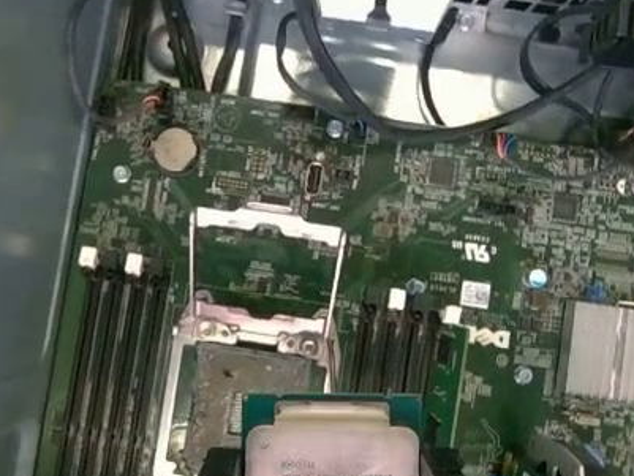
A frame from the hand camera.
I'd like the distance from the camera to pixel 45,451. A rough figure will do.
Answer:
Around 28 cm.
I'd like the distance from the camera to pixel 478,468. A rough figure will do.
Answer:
Around 28 cm.
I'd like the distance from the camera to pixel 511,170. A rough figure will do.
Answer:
Around 29 cm.
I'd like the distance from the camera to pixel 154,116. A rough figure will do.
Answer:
Around 29 cm.
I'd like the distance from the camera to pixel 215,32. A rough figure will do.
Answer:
Around 31 cm.
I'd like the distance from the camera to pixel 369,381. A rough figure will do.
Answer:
Around 28 cm.
